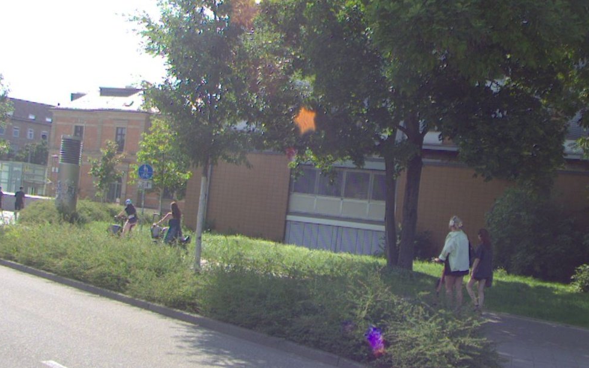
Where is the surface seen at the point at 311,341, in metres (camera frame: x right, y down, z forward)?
(0.22, 1.98, 7.56)

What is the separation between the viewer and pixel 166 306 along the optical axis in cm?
971

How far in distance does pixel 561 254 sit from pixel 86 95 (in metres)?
59.3

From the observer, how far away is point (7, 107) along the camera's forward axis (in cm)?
1801

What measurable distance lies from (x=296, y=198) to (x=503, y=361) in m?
24.1

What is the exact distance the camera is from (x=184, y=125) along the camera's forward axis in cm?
955

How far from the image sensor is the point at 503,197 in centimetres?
2493

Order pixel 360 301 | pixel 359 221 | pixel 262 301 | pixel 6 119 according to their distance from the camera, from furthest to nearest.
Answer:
1. pixel 359 221
2. pixel 6 119
3. pixel 262 301
4. pixel 360 301

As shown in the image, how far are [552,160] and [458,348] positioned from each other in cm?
672

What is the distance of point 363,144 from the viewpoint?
17.8 meters

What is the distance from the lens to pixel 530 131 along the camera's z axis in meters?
11.9

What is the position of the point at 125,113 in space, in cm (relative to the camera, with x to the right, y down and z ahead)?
(-1753, -701, 6365)

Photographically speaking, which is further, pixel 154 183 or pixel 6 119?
pixel 154 183

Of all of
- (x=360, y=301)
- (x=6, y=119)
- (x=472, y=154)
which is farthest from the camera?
(x=6, y=119)

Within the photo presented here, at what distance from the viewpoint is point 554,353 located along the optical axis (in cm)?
879

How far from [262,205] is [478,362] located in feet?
83.0

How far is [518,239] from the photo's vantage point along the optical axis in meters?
23.8

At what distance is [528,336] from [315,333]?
464 centimetres

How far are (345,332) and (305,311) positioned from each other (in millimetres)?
893

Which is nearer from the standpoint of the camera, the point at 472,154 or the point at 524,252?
the point at 472,154

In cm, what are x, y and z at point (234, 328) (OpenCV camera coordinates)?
(-87, 199, 839)

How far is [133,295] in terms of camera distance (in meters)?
10.2
